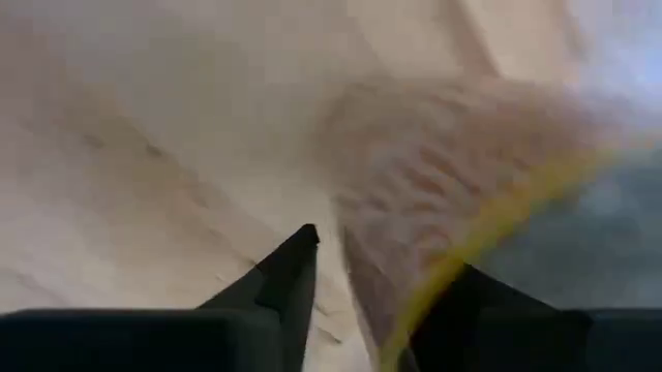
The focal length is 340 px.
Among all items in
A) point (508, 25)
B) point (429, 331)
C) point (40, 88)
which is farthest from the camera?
point (508, 25)

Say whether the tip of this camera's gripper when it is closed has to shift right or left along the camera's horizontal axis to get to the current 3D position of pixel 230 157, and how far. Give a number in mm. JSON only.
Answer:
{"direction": "left", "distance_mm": 50}

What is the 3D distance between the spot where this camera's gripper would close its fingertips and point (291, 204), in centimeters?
4.7

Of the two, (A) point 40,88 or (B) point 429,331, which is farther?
(A) point 40,88

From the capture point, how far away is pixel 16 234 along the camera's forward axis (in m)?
0.118

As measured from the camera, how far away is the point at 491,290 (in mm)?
65

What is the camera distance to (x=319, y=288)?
0.165m

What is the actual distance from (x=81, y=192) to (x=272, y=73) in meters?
0.081

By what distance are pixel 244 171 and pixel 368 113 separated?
56 millimetres

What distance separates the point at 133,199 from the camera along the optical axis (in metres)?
0.125

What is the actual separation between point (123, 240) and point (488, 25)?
0.572 ft

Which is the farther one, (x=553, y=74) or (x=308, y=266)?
(x=553, y=74)

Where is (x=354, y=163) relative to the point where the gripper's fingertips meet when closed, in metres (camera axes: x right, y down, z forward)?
(-0.001, -0.029, 0.038)

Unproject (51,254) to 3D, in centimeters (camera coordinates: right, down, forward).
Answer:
(-10.4, 2.5, 12.3)

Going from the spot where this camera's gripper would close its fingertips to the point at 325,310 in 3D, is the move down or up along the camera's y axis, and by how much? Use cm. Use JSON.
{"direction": "down", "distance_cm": 4.4}

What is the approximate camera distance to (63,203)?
0.119m

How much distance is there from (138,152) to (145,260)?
0.147 feet

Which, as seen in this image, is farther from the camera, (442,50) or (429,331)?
(442,50)

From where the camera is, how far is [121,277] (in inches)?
5.26

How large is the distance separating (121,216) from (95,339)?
106 mm

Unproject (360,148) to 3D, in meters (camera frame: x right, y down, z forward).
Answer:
(0.013, -0.017, 0.145)

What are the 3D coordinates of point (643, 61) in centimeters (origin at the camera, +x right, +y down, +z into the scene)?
(16.6, -6.7, 17.6)

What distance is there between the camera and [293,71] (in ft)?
0.416

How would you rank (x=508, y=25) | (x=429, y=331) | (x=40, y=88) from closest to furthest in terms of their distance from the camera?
(x=429, y=331), (x=40, y=88), (x=508, y=25)

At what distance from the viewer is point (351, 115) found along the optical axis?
13.9cm

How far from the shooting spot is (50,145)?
0.112 m

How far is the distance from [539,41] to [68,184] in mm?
203
